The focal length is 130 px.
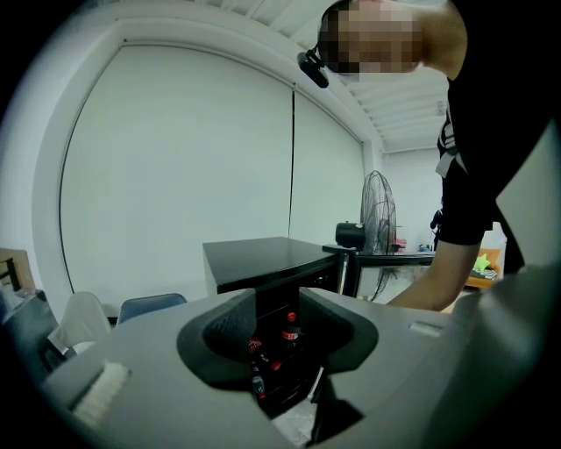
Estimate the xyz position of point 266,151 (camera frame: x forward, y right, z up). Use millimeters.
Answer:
(959, -115, 567)

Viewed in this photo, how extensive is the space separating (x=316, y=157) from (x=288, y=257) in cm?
129.7

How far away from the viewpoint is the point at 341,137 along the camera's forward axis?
161.1cm

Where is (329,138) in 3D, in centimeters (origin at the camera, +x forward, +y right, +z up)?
(143.3, 59.3, 106.7)

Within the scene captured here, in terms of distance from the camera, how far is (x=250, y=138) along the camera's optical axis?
2.843ft

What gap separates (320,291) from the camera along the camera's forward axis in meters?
0.10

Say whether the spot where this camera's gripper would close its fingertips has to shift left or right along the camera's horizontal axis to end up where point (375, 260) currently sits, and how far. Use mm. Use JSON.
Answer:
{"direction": "right", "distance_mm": 265}

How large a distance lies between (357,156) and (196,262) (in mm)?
2572

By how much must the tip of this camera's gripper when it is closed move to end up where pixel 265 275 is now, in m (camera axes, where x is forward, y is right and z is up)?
(0.126, -0.039, -0.044)

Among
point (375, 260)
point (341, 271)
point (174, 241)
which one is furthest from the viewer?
point (174, 241)

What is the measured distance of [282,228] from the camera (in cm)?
111.7

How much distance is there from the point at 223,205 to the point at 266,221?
33.9cm

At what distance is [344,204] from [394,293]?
61.07 inches

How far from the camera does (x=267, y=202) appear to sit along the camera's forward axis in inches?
39.77

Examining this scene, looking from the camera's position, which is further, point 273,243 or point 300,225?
point 300,225

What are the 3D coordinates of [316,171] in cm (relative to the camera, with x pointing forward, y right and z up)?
(132.4, 37.3, 55.3)

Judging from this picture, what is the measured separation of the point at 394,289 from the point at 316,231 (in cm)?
105.8

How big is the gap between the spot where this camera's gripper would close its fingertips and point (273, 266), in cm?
18.4

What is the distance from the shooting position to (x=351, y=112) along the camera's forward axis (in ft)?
4.55

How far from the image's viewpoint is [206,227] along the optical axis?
0.76 metres

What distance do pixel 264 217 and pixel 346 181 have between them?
1386mm

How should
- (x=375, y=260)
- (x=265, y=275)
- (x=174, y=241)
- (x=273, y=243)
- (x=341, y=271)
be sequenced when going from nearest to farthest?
1. (x=265, y=275)
2. (x=375, y=260)
3. (x=341, y=271)
4. (x=273, y=243)
5. (x=174, y=241)

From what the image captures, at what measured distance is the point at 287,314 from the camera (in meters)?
0.39

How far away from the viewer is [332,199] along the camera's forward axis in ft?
5.01

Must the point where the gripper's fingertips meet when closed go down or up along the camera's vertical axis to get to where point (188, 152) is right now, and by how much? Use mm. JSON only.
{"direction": "up", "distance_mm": 481}

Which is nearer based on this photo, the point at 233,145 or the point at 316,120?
the point at 233,145

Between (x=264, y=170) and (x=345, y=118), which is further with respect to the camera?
(x=345, y=118)
